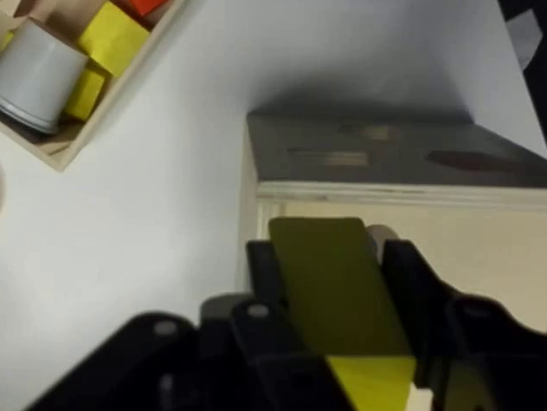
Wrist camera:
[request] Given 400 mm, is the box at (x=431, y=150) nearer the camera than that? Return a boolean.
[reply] true
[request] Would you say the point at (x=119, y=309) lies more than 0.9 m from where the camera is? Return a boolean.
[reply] false
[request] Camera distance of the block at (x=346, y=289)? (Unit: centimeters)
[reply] 15.9 cm
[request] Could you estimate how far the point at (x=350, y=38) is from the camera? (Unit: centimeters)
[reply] 37.0 cm
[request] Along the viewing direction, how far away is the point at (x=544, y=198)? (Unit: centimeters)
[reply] 26.1 cm
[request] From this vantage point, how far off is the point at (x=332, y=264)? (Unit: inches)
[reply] 6.6 in
